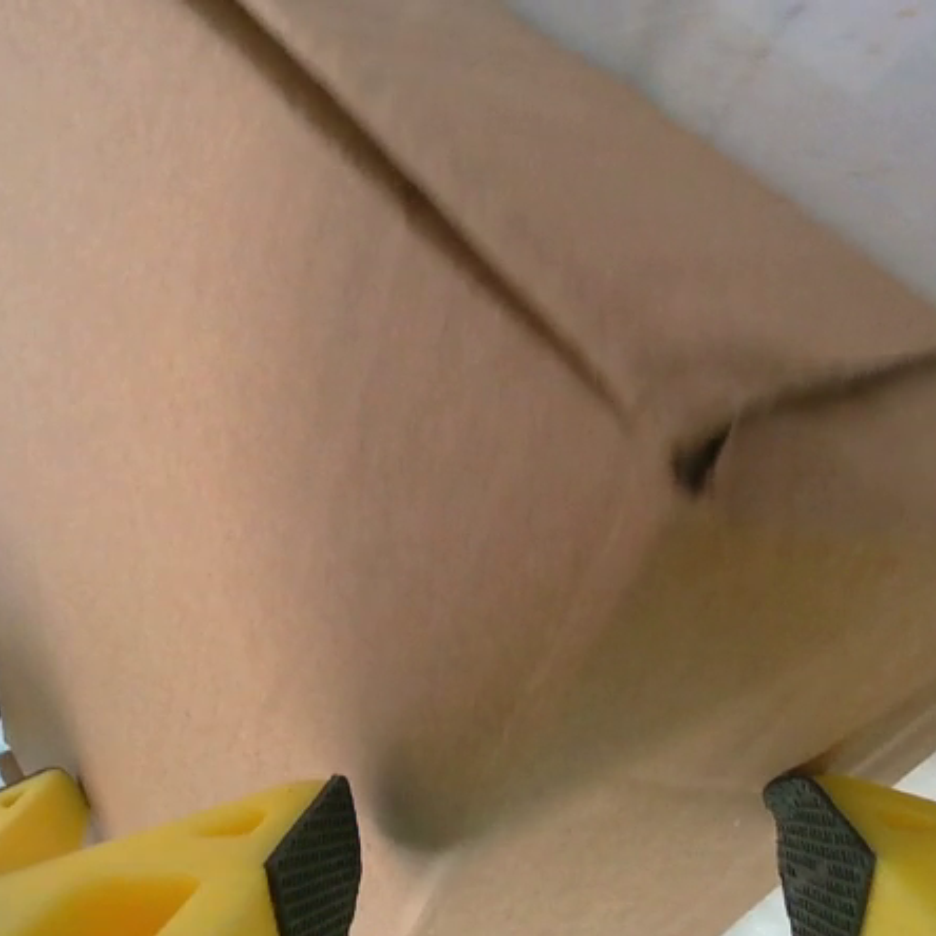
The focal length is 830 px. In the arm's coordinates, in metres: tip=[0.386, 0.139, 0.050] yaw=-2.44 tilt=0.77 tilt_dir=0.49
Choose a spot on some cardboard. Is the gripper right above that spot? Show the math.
Cardboard: pixel (452, 452)
Spot straight below the gripper: (566, 821)
Gap right in the image ≈ -0.004 m
Gap up in the image ≈ 0.044 m
Image right, in the arm's axes = (cos(yaw), sin(yaw)) = (cos(-2.44), sin(-2.44)) = (-0.764, -0.645)
Image up, in the arm's axes = (-sin(yaw), cos(yaw)) = (0.645, -0.764)
Move = gap right × image right + gap up × image up = -0.004 × (-0.764, -0.645) + 0.044 × (0.645, -0.764) = (0.031, -0.031) m
Goal = tip + move = (0.386, 0.139) + (0.031, -0.031) = (0.417, 0.108) m
Distance to move = √(0.031² + (-0.031)²) = 0.044 m
Lined up (within 0.02 m)? 0.044 ≥ 0.02, so no
